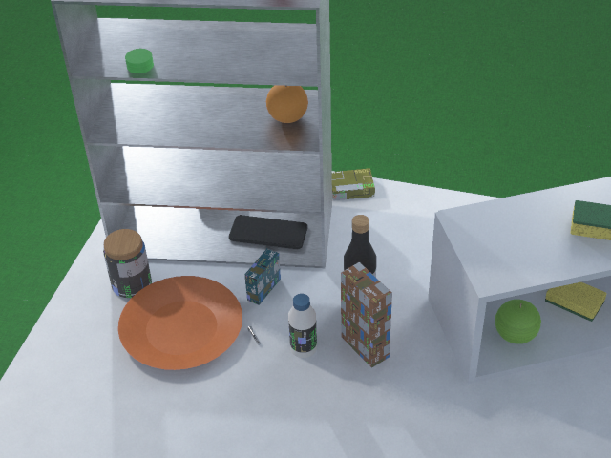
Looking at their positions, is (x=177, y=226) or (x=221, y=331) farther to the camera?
(x=177, y=226)

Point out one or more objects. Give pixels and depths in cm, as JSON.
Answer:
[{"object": "sponge", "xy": [578, 299], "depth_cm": 185.6}, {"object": "jar", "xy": [126, 262], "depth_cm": 187.3}]

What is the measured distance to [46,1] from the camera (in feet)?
14.086

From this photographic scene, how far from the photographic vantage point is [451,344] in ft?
5.992

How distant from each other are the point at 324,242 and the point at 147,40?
0.506 metres

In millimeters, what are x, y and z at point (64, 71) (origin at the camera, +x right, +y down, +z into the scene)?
(-943, -618, 3909)

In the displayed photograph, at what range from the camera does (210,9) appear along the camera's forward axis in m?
4.209

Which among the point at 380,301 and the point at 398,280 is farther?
the point at 398,280

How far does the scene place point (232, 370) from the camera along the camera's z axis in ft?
5.934

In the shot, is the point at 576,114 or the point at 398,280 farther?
the point at 576,114

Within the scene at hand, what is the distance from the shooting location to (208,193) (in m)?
1.932

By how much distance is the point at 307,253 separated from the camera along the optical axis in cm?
201.2

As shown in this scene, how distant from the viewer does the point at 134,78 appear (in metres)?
1.710

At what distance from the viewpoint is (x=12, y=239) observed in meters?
3.228

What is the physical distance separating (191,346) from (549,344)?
2.145 feet

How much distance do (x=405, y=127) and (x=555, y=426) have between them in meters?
2.014

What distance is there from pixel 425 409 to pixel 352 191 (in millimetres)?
561

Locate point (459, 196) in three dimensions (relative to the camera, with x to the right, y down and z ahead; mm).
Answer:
(329, -70, 2131)
